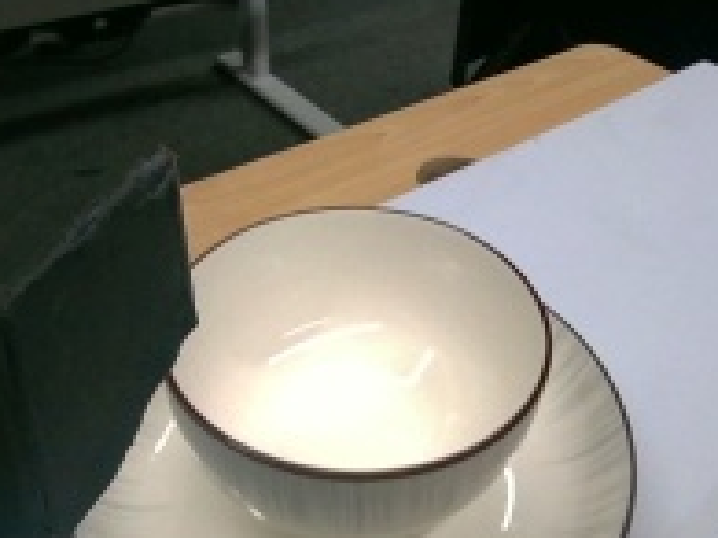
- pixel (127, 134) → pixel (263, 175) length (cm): 147.8
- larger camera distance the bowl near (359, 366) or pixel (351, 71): pixel (351, 71)
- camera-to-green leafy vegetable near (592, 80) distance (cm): no green leafy vegetable in view
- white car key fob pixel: no white car key fob in this image
